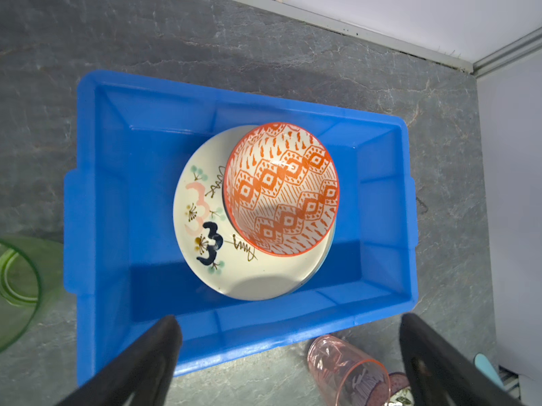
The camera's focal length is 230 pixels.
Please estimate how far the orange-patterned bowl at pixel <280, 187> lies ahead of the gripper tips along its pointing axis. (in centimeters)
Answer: ~17.8 cm
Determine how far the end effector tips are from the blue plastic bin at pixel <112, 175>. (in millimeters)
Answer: ~217 mm
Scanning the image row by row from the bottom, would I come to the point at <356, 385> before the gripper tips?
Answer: yes
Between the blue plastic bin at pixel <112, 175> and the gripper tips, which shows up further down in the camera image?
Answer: the gripper tips
